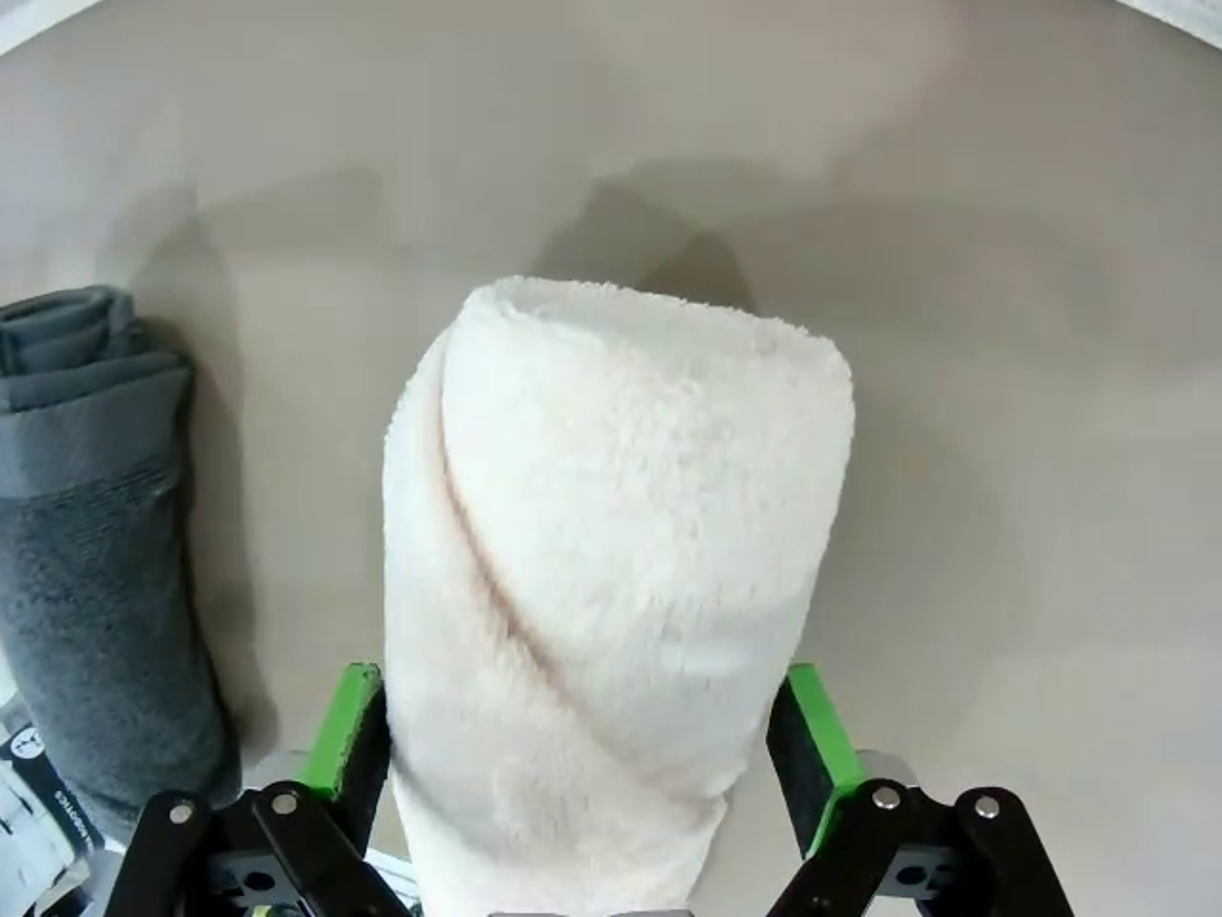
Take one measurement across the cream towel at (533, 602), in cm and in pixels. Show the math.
Physical span ≈ 6.3 cm
Edge pixels: (384, 572), (793, 656)
Span in pixels = √((793 − 384)² + (656 − 572)²) = 418 px
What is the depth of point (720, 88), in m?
0.12
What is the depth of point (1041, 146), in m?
0.11
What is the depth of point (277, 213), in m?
0.16
